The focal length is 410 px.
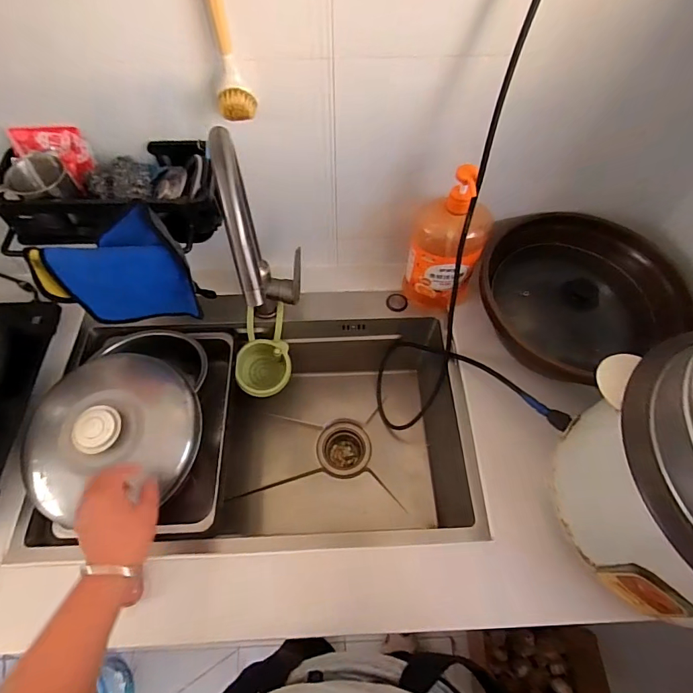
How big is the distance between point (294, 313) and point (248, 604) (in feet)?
1.754

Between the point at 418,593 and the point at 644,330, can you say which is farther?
the point at 644,330

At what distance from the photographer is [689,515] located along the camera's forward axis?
14.37 inches

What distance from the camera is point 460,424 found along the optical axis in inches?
26.31

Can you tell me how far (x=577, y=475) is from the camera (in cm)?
55.3

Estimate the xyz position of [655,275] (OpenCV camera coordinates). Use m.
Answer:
(0.502, -0.115, 0.675)

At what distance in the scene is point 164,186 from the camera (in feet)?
1.858

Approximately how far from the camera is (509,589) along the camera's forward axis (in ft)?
1.849

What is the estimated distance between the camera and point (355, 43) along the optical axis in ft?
1.609

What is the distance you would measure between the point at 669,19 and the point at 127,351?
1.031m

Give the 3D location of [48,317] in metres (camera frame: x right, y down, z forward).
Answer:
(-0.508, -0.050, 0.706)

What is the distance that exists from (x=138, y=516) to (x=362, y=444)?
49.0 centimetres

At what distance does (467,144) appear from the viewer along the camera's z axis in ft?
1.926

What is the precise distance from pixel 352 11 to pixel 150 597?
2.576ft

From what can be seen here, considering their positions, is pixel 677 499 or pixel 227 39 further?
pixel 227 39

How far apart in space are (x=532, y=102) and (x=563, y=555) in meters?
0.855

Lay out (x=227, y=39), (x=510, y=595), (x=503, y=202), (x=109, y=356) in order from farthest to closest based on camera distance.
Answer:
(x=503, y=202)
(x=109, y=356)
(x=510, y=595)
(x=227, y=39)

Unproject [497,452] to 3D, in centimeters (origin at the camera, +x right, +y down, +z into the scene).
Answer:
(23.1, 16.1, 63.3)

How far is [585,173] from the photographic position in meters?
0.842

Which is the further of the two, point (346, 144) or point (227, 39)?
point (346, 144)

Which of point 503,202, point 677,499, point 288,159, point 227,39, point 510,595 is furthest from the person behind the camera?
point 503,202

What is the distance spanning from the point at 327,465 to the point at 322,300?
0.343 m

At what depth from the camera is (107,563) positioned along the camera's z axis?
42.6 centimetres
